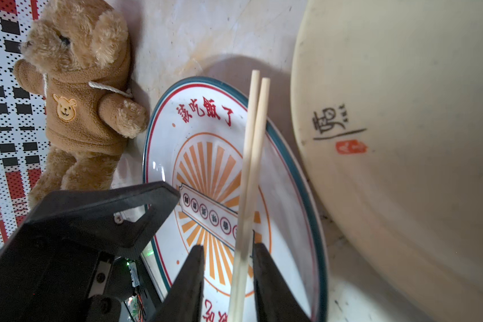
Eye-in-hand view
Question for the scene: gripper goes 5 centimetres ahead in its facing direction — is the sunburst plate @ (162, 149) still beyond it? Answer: yes
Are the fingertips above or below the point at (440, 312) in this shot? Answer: above
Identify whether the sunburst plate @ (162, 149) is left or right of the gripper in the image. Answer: left
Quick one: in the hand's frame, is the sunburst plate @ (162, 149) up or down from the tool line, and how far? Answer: 0.4 centimetres up
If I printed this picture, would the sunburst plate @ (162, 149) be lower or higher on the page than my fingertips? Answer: higher
